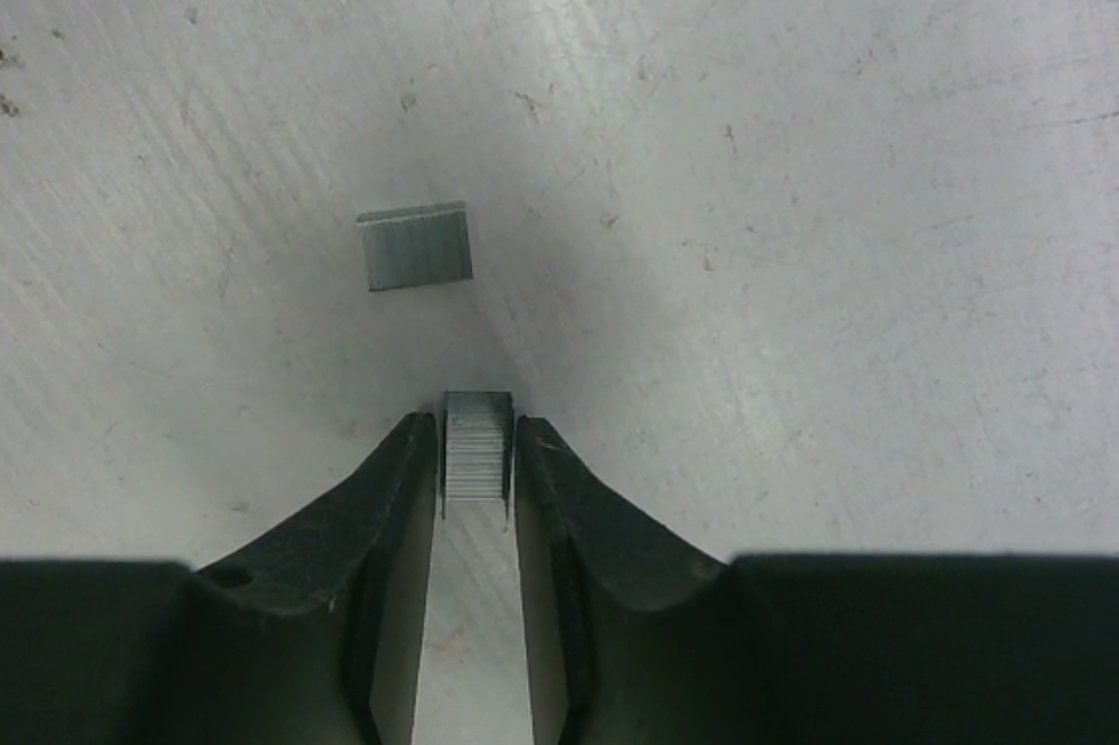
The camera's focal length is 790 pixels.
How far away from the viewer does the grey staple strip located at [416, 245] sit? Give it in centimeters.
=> 13.6 cm
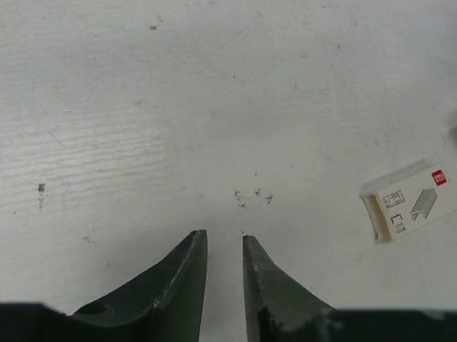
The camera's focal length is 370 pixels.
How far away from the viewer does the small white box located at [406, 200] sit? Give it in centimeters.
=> 20.9 cm
